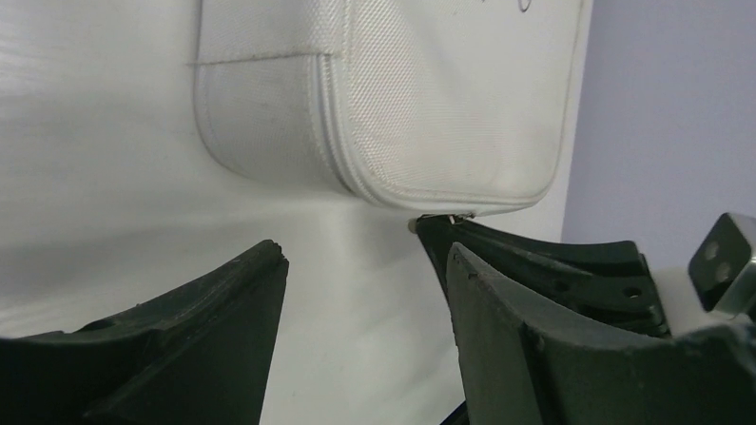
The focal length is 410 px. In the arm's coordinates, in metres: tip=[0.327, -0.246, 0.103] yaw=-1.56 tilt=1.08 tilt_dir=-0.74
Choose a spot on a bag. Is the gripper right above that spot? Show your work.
Bag: at (387, 77)
Where the gripper would land: (223, 212)
Gap right in the image: about 0.021 m
Gap up in the image: about 0.061 m
Image right, in the arm's axes = (cos(yaw), sin(yaw)) = (cos(-1.56), sin(-1.56)) = (0.011, -1.000)
Image up, in the arm's axes = (-sin(yaw), cos(yaw)) = (1.000, 0.011)
Move = gap right * image right + gap up * image up = 0.021 * (0.011, -1.000) + 0.061 * (1.000, 0.011) = (0.061, -0.020) m
New position = tip + move = (0.327, -0.246) + (0.061, -0.020) = (0.388, -0.266) m
Distance to move = sqrt(0.061^2 + (-0.020)^2) = 0.064 m
Lined up (within 0.02 m)? 0.064 >= 0.02, so no
